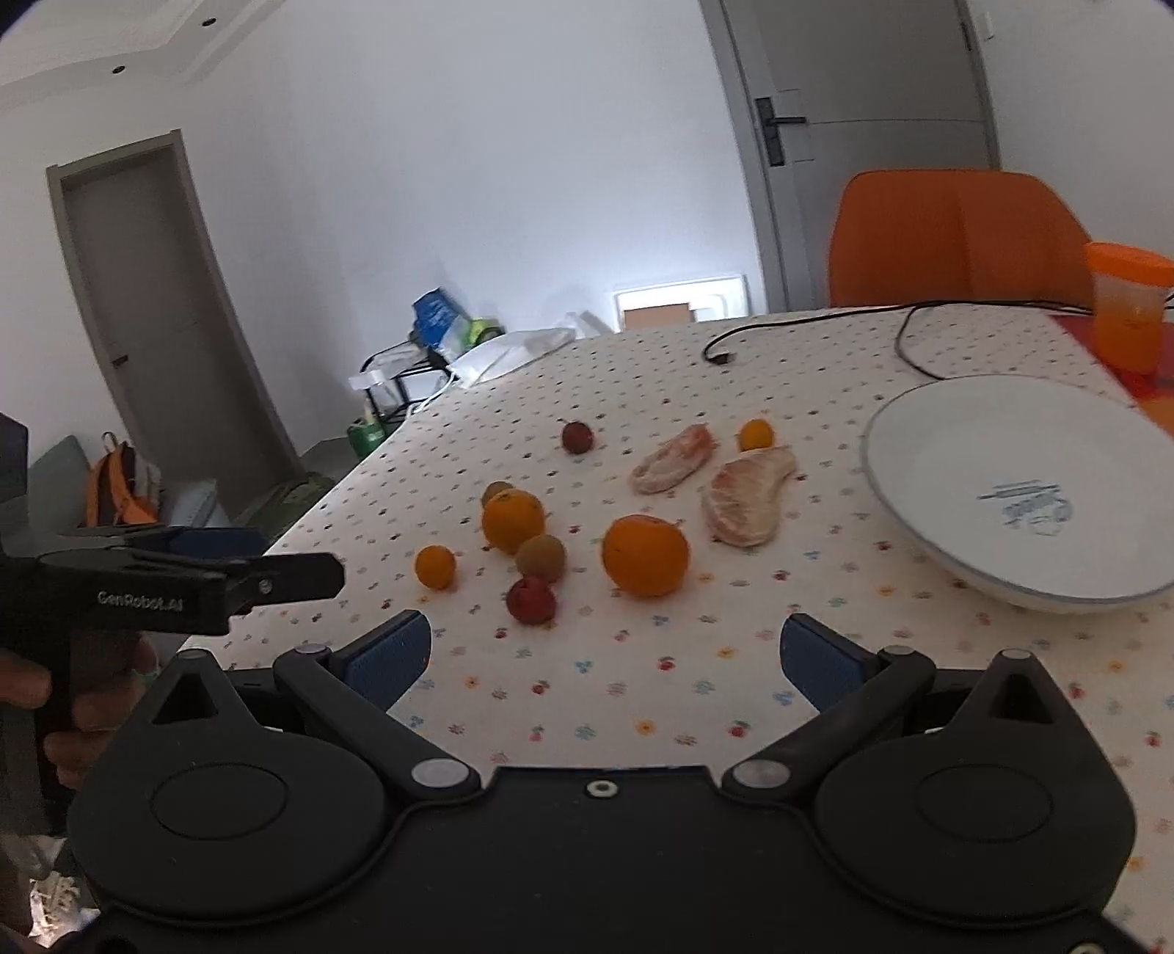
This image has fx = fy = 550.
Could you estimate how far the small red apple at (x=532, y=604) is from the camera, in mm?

Around 262 mm.

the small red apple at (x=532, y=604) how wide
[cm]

Looks like 2.4 cm.

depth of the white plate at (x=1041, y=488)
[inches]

That's 9.2 in.

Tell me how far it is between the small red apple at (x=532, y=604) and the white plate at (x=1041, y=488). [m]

About 0.287 m.

